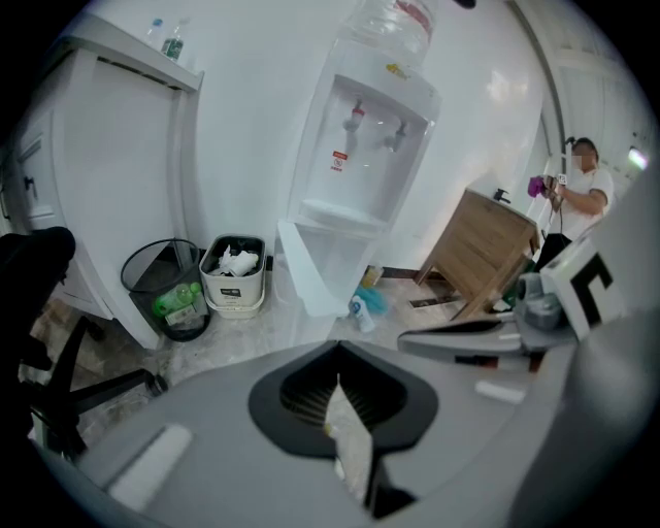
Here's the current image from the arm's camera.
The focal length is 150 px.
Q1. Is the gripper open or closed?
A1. It's hard to tell.

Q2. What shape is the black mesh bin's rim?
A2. The rim of the black mesh bin is round.

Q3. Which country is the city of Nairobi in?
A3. Nairobi is in Kenya.

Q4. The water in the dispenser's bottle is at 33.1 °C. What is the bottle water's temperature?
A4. The water in the dispenser's bottle is at 33.1 °C.

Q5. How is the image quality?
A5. The image is somewhat soft, with fisheye distortion and dark corners.

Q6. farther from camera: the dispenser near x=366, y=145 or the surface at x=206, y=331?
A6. the surface at x=206, y=331

